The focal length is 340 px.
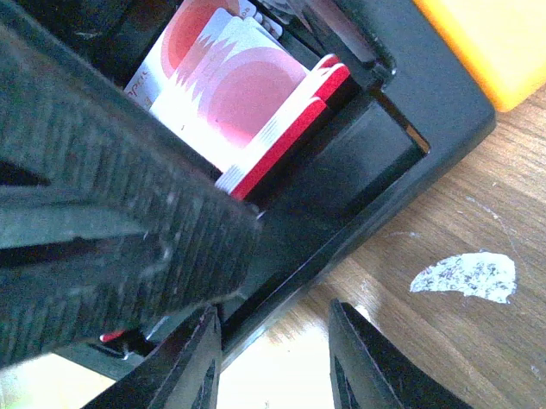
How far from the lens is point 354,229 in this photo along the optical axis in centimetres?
8.1

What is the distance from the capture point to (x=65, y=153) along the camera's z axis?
0.036 meters

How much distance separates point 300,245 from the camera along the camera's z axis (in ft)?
0.272

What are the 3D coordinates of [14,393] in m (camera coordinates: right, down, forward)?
(-0.170, 0.124, 0.219)

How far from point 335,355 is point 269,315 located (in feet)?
0.073

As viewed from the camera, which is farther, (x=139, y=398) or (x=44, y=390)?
(x=44, y=390)

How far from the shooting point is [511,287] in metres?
0.088

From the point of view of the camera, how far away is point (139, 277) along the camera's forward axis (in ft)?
0.152

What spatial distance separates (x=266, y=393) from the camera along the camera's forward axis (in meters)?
0.121

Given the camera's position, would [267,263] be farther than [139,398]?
Yes

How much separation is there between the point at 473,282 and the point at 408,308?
0.77 inches

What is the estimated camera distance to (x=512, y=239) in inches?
3.54

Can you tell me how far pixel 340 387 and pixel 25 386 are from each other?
0.744ft

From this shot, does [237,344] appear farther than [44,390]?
No

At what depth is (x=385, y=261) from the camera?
0.351 feet

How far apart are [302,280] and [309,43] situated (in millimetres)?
91

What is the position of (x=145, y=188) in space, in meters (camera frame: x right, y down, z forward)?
(-0.016, -0.002, 0.042)

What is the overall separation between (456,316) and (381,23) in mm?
79

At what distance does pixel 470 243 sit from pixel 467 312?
19 mm

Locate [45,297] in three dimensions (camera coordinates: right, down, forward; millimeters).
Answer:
(-29, 12, 42)

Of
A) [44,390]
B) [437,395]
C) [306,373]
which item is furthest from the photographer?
[44,390]

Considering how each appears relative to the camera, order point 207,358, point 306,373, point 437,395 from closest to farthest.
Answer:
point 437,395 → point 207,358 → point 306,373

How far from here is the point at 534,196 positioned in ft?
0.292
